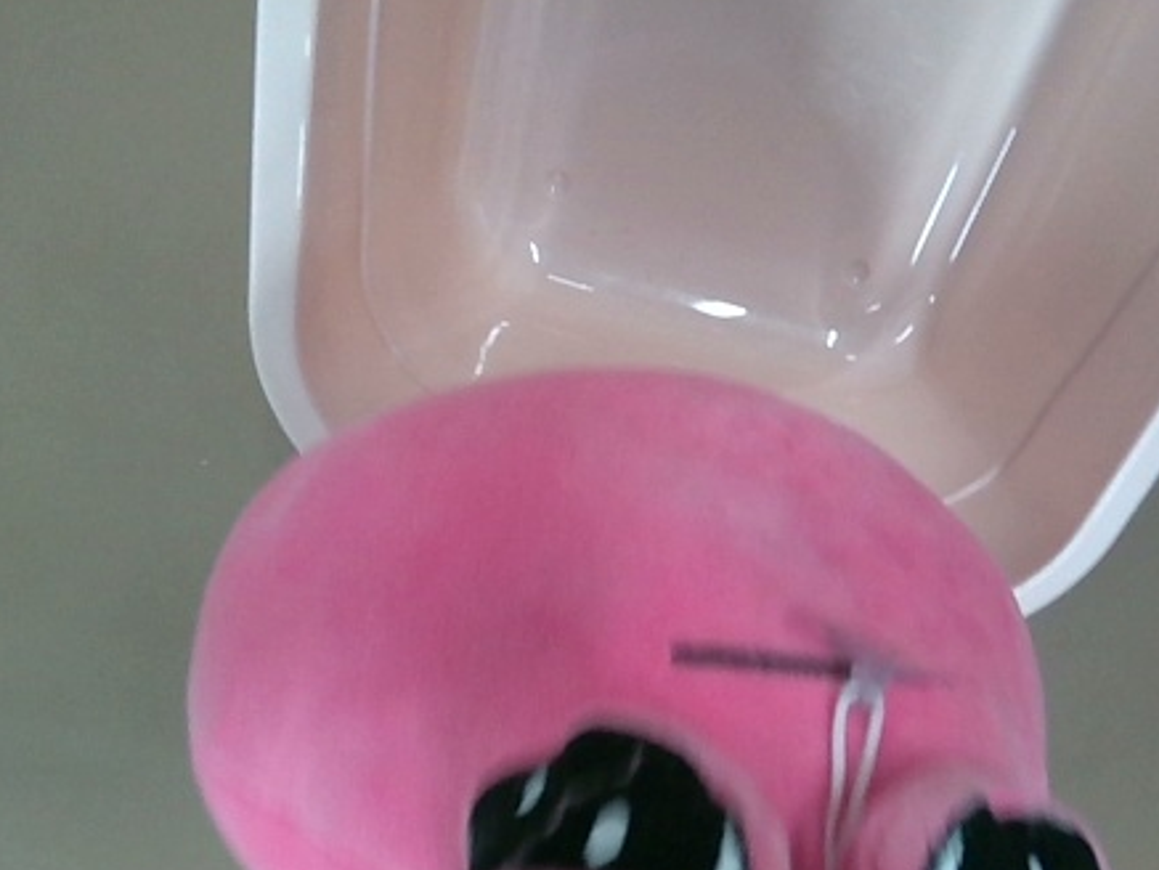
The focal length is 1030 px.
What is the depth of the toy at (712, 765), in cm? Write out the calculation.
Physical size ≈ 15.1 cm
Opposite edges: (239, 856), (1042, 703)
Size in pixels = √((1042 − 239)² + (856 − 703)²) = 817 px
Depth = focal length × physical size ÷ size in pixels = 1030 × 15.1 ÷ 817 = 19.0 cm
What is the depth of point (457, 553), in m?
0.186
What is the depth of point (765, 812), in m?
0.143
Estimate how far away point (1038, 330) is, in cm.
35.3
